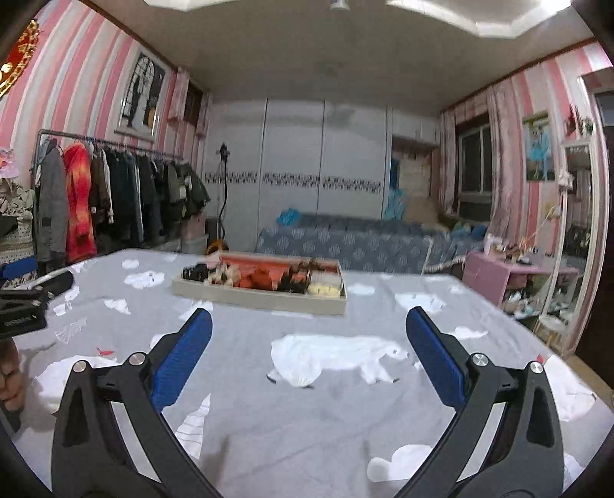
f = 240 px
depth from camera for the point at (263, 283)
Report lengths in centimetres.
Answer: Approximately 43.0cm.
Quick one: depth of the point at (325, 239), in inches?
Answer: Approximately 64.7in.
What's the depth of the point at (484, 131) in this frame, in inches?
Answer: Approximately 88.7in.
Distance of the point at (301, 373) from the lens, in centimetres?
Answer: Approximately 24.2cm.
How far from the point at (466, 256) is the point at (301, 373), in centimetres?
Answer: Approximately 189.7cm.
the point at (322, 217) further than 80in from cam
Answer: Yes.
